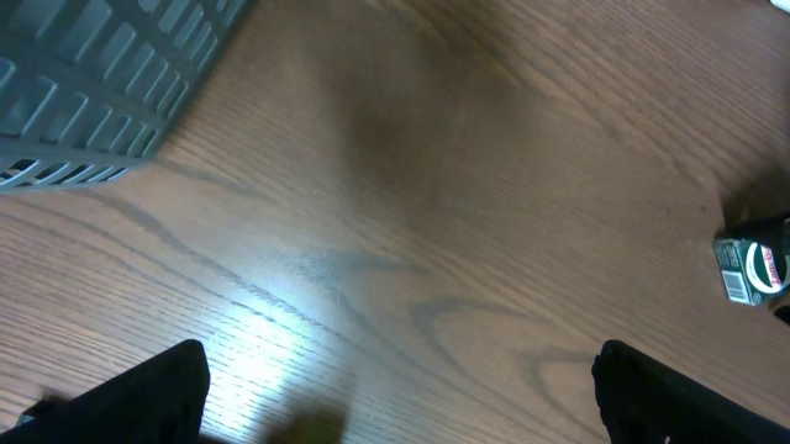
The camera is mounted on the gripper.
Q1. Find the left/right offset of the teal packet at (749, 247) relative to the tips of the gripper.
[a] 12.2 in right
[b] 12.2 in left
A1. a

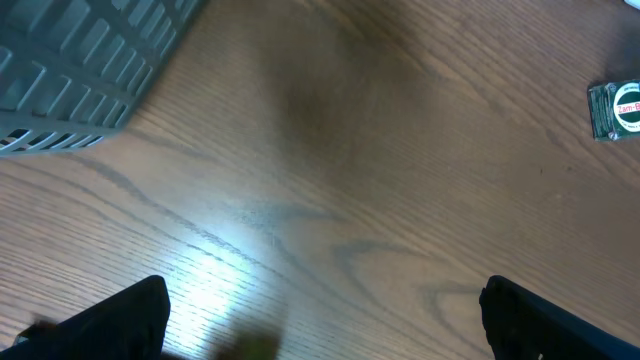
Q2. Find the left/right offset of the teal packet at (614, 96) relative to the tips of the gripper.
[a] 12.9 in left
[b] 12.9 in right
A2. b

